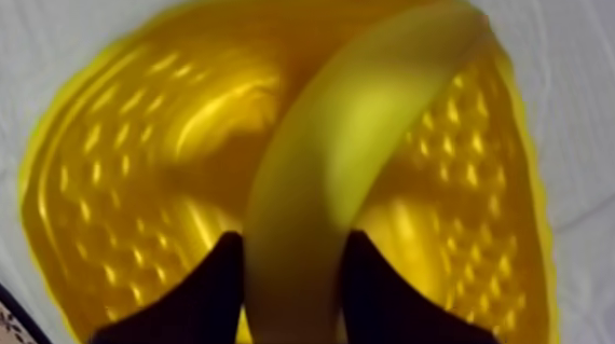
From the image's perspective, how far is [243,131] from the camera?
0.22 meters

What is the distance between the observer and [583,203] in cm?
24.2

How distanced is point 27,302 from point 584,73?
16.37 inches

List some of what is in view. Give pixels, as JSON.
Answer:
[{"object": "banana", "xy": [356, 136]}]

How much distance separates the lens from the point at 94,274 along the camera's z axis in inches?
6.07

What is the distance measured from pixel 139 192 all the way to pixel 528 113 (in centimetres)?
22.7

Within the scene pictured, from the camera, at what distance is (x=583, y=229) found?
244 mm

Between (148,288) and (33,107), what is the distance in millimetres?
146

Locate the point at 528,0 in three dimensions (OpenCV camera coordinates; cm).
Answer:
(14.1, -11.0, 22.6)

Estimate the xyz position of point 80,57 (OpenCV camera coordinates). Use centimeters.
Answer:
(-13.8, -6.9, 22.1)

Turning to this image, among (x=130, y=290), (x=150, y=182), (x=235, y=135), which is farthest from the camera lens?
(x=235, y=135)

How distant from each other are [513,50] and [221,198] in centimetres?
19.5

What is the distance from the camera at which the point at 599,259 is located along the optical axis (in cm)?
24.8

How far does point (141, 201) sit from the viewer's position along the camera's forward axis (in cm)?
18.9

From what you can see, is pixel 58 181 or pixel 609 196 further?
pixel 609 196

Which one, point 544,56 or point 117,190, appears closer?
point 117,190

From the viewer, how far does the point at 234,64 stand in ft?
0.68

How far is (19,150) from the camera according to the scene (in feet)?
0.74
